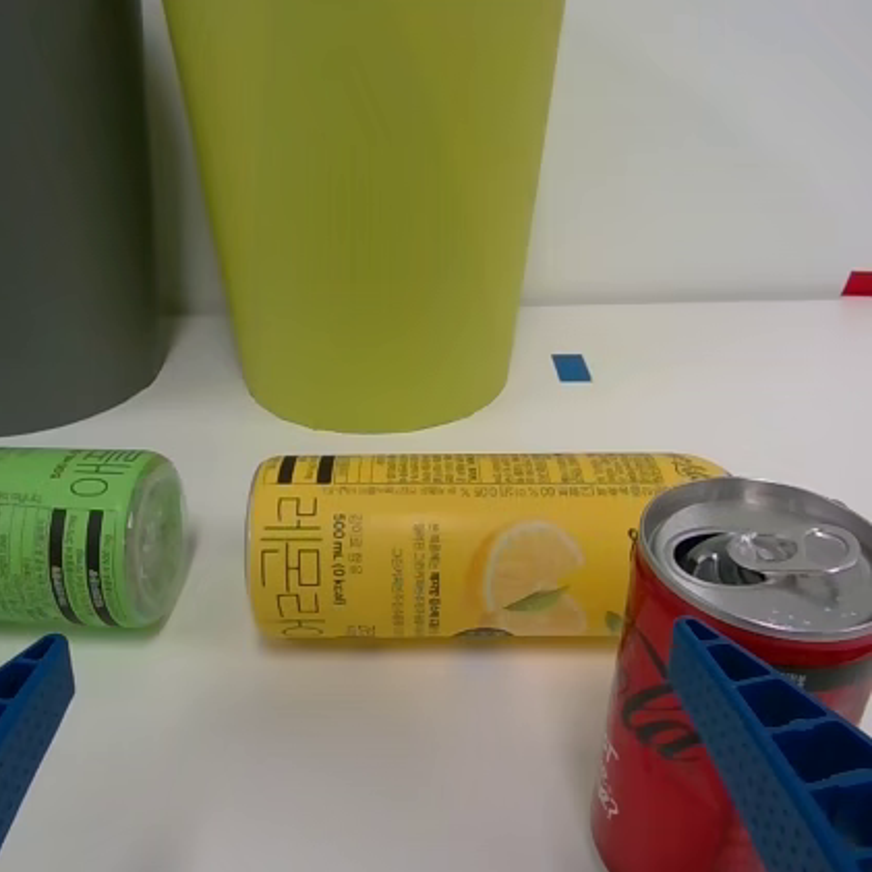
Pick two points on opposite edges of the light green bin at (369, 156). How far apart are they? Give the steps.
Real size ≈ 16.5 cm
Edges: (201, 178), (537, 178)
Size in pixels = 537 - 201 = 336 px
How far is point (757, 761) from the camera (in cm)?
11.0
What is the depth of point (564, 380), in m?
0.474
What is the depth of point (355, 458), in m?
0.283
